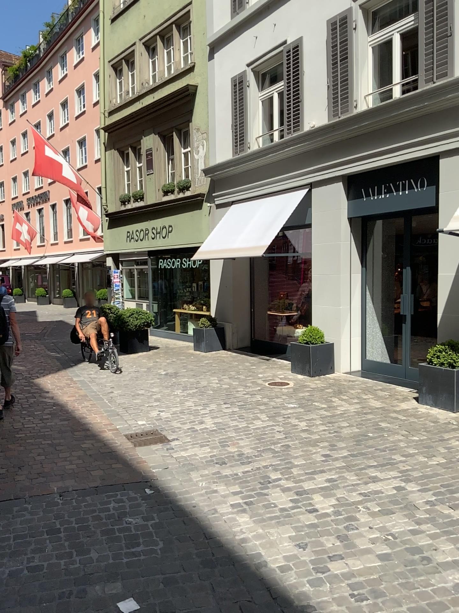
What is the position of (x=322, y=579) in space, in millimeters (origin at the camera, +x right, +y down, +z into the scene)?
(505, 1502, 2791)

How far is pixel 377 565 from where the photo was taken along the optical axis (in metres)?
2.91

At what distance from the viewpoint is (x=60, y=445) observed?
4.95 meters

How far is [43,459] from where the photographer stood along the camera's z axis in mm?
4578

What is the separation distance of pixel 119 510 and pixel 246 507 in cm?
89

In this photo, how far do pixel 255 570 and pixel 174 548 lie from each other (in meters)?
0.52

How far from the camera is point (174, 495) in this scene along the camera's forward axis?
3805 mm

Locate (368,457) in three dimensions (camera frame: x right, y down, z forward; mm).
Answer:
(1206, 1335, 4465)

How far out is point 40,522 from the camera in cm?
338

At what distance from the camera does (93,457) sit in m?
4.62

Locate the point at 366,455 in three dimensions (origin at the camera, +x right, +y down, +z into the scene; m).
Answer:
(1.20, 1.33, 4.51)

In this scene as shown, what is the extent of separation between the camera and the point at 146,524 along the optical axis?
11.0 ft

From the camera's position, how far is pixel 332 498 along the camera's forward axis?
12.2ft

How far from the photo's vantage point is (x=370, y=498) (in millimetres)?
3717
